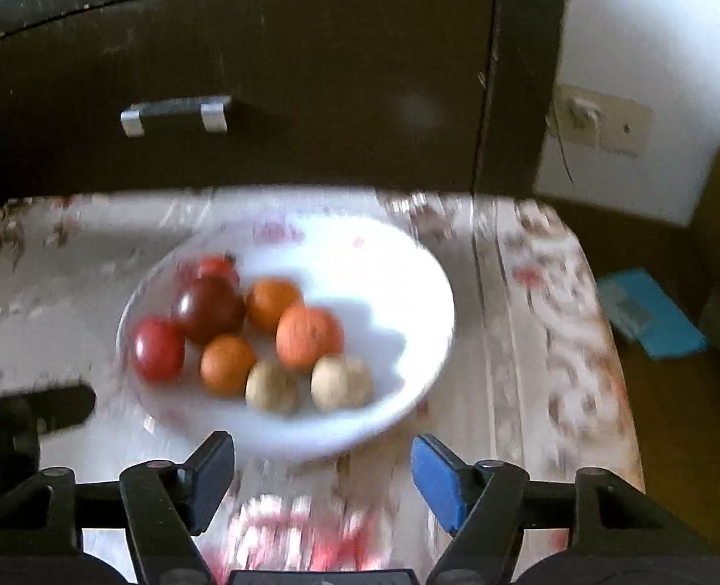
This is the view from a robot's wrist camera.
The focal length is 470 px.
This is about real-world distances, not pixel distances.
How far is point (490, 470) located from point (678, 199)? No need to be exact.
Approx. 86 cm
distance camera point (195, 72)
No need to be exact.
Approx. 31 cm
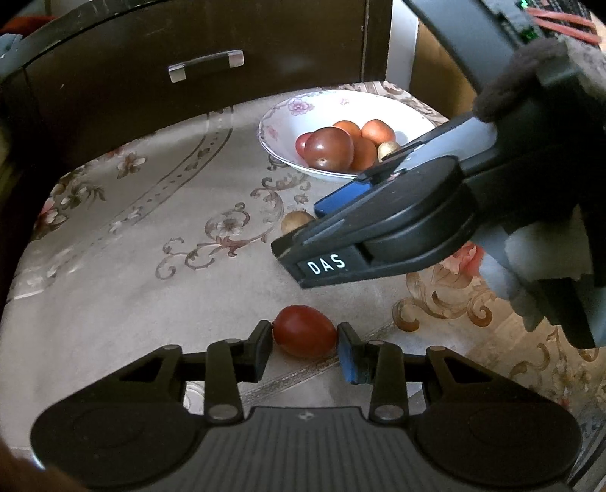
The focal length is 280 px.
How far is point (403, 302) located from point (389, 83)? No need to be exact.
Approx. 38 cm
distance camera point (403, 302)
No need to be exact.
Approx. 18 cm
